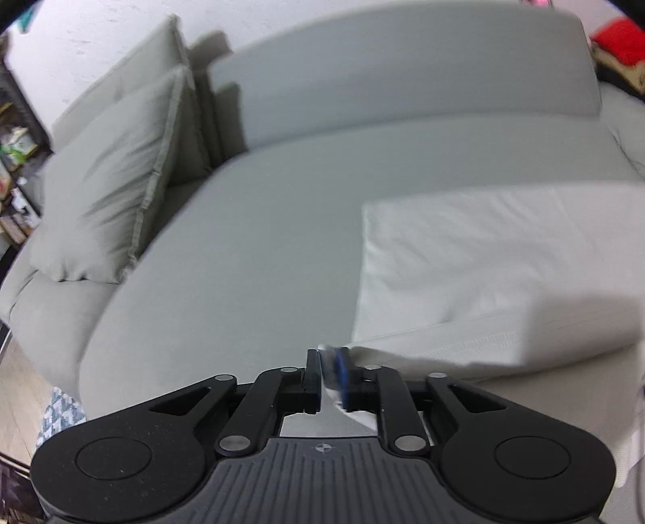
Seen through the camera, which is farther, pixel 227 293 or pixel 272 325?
pixel 227 293

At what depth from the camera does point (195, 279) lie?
0.321 m

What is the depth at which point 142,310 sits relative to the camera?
31.6 centimetres

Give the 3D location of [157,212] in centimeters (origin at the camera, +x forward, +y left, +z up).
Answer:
(52.6, 34.1, 14.0)

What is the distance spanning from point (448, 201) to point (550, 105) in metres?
0.415

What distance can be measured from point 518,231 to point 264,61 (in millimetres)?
620

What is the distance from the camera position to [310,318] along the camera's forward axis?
0.737 ft

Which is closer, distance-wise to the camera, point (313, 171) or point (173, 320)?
point (173, 320)

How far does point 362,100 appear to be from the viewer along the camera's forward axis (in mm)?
509

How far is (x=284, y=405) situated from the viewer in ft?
0.298

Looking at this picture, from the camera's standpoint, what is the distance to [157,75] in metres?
0.511

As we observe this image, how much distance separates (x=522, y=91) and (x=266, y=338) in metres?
0.594

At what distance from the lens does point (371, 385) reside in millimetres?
98

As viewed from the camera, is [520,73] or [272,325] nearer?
[272,325]

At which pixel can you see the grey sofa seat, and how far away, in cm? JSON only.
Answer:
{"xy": [258, 250], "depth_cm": 31.8}

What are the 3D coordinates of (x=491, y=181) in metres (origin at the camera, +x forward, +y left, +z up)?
(0.285, -0.185, 0.113)

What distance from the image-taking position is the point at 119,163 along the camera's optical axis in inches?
18.19

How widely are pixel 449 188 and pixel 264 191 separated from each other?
0.872 feet

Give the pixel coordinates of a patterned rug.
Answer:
[61, 415]
